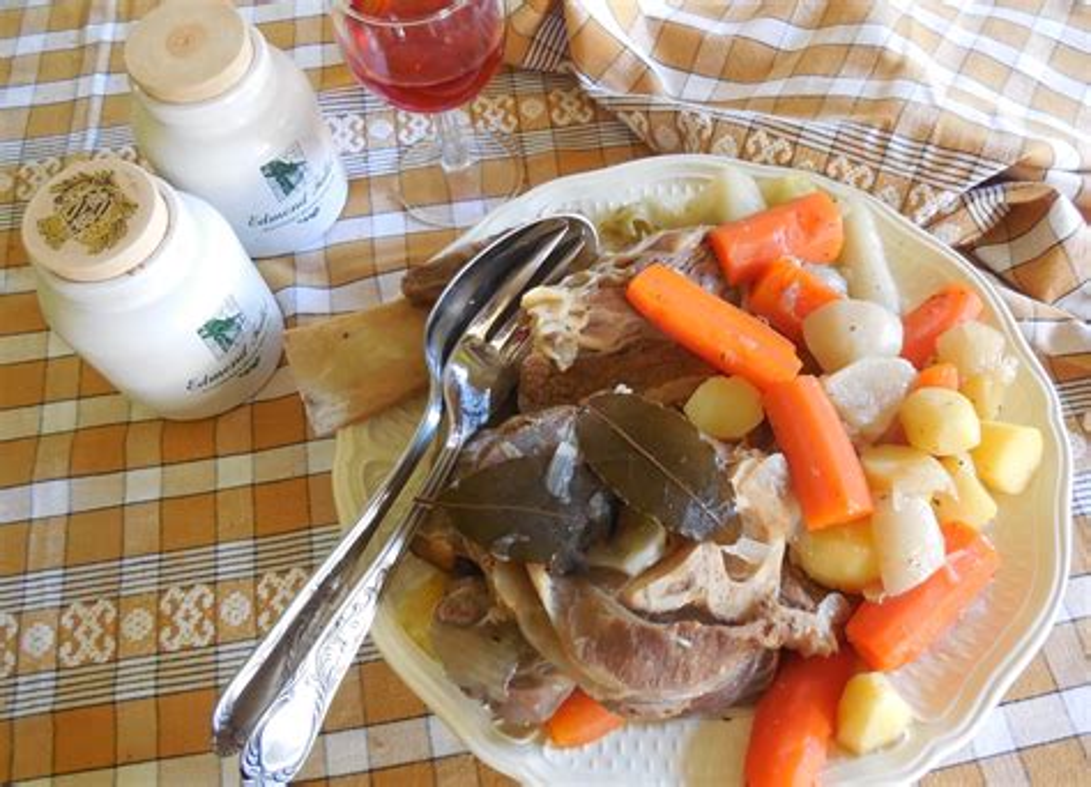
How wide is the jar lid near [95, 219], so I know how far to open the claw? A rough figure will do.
About 5 centimeters.
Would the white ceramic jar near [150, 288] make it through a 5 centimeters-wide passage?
No.
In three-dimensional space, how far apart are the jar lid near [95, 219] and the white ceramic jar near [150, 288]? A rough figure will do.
About 3 centimeters.
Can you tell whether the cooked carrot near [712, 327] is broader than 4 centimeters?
No.
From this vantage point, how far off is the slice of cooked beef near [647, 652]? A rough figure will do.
About 53 centimeters.
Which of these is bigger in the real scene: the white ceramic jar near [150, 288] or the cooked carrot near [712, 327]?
The white ceramic jar.
